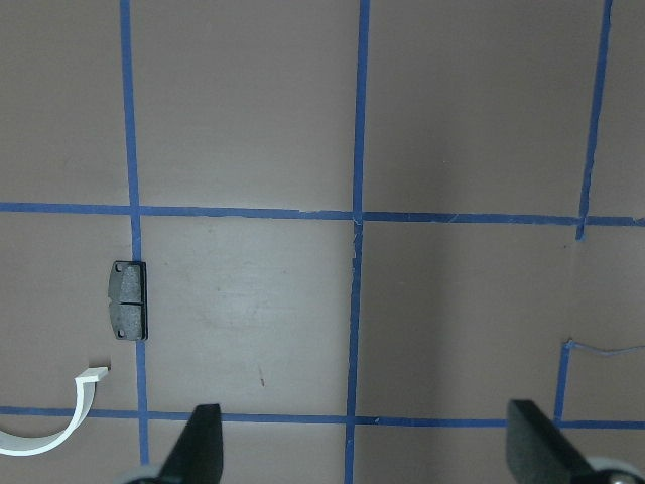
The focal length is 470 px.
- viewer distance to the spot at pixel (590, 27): 47.0 cm
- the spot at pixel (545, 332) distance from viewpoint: 52.4 cm
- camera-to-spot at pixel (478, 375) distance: 53.2 cm
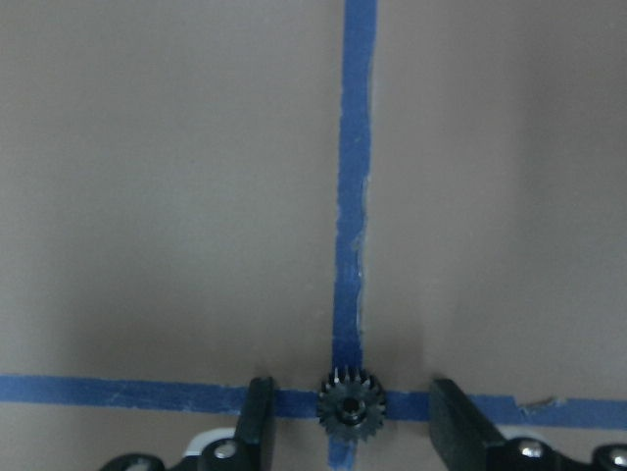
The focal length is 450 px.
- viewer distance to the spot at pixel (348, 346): 14.8 cm
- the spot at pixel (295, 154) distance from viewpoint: 14.4 cm
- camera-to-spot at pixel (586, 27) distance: 13.6 cm
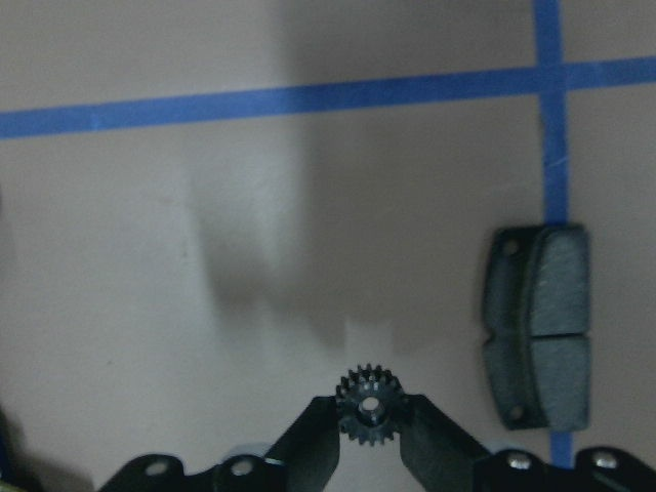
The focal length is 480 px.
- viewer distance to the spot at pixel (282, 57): 17.3 cm
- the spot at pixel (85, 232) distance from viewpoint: 18.2 cm
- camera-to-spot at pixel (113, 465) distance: 20.2 cm
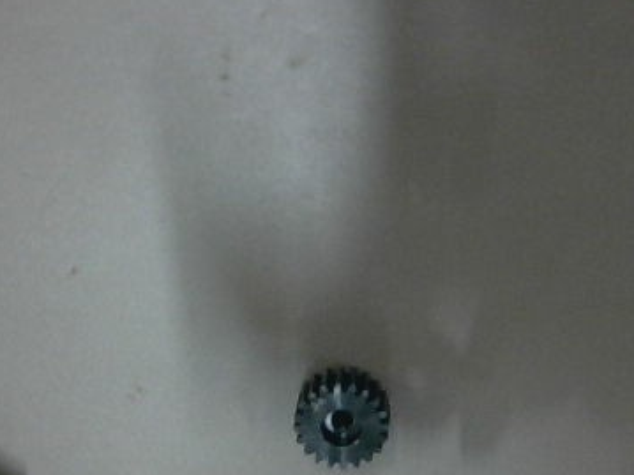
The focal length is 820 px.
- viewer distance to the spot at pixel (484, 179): 17.6 cm
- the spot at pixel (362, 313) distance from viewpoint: 18.6 cm
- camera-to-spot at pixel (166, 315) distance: 18.9 cm
